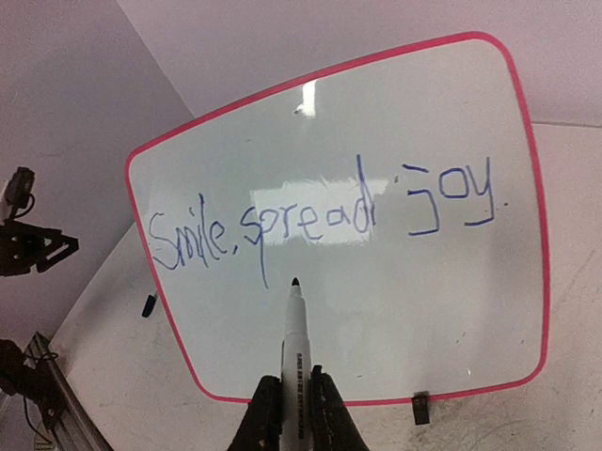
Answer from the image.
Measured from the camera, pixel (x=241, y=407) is 33.2 cm away.
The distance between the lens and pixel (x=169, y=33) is 68.7 cm.
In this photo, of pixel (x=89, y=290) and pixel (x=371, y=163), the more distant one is pixel (x=89, y=290).
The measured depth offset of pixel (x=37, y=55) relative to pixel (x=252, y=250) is 27.8 cm.
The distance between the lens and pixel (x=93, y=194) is 71.2 cm.
